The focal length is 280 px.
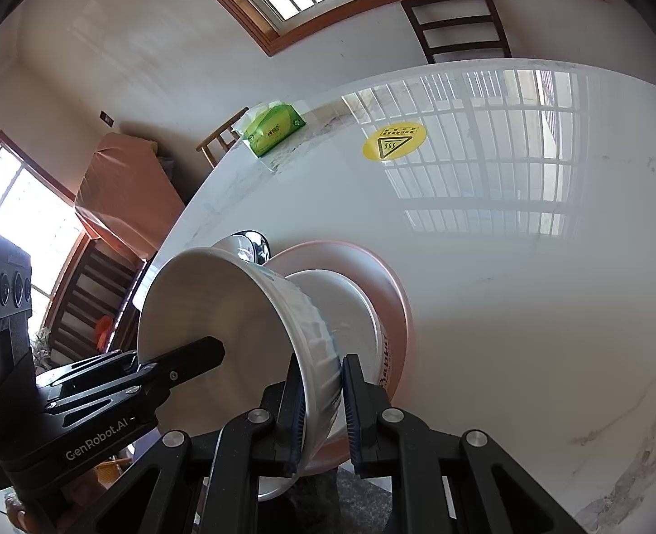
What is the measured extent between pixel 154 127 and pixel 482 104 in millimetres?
2351

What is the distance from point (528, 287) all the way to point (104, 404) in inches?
10.41

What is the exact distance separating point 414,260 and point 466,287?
0.055 meters

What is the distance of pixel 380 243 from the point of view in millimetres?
268

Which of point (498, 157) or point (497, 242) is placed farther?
point (498, 157)

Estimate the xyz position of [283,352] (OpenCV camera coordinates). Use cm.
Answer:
(-2.5, 4.8, 15.1)

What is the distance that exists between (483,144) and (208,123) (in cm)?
186.0

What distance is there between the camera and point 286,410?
0.251 ft

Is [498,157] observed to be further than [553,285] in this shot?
Yes

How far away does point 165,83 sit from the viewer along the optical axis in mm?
1318

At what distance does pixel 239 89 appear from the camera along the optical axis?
4.249ft

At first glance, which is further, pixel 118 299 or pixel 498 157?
pixel 118 299

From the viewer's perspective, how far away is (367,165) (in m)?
0.350

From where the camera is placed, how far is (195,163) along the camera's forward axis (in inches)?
81.64

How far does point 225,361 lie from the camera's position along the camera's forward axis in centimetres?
15.6

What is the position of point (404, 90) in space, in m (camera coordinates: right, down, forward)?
(0.142, -0.333, 0.437)

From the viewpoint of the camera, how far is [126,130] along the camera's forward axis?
6.027 ft

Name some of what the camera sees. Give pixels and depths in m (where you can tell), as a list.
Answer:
- pink plate (387,281): 0.152 m
- smaller white dish (347,318)
